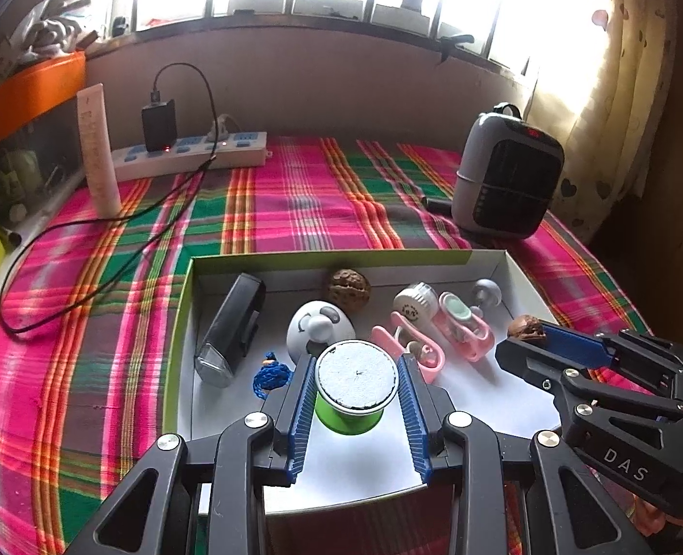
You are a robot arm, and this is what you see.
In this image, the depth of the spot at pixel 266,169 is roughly 35 centimeters.
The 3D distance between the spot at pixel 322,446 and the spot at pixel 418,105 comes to 58 centimeters.
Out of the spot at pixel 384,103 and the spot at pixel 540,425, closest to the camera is the spot at pixel 540,425.
